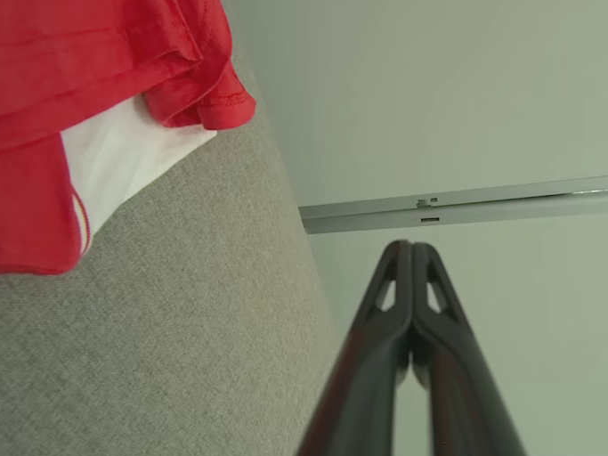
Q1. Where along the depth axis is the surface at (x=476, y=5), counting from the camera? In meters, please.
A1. Approx. 0.50 m

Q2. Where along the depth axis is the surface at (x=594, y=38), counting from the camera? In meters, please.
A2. Approx. 0.47 m

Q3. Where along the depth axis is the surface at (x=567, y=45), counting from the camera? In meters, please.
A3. Approx. 0.48 m

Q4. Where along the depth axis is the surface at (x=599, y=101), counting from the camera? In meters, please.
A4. Approx. 0.50 m

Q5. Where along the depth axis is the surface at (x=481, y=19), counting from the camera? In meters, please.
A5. Approx. 0.50 m

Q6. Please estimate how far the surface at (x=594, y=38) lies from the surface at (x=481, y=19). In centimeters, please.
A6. Approx. 14 cm

